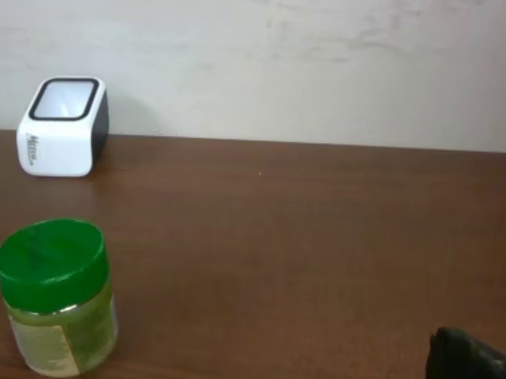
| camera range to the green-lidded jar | 26 cm |
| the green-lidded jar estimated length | 10 cm |
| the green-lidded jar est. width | 6 cm |
